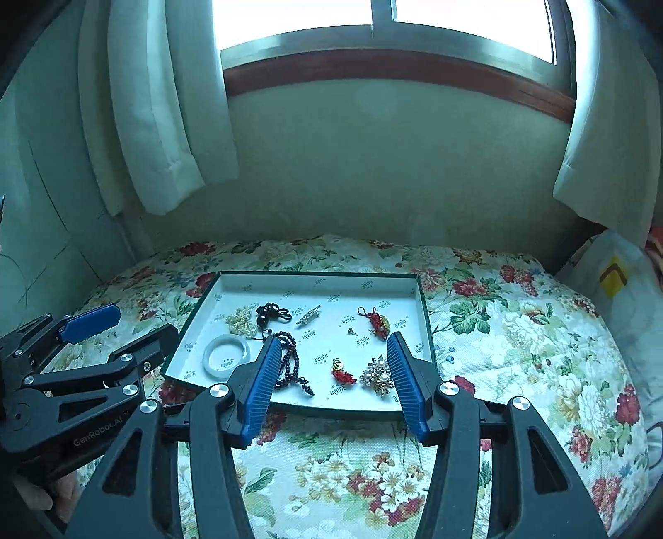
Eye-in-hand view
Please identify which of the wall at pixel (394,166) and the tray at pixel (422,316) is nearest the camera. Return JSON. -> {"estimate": "tray"}
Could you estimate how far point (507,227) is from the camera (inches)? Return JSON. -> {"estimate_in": 20.8}
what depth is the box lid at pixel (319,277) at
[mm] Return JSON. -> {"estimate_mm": 390}
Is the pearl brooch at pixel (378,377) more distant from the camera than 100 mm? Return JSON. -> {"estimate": true}
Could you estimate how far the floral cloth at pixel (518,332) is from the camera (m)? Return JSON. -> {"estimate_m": 0.304}
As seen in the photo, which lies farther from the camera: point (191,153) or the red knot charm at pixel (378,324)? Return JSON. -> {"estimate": "point (191,153)"}
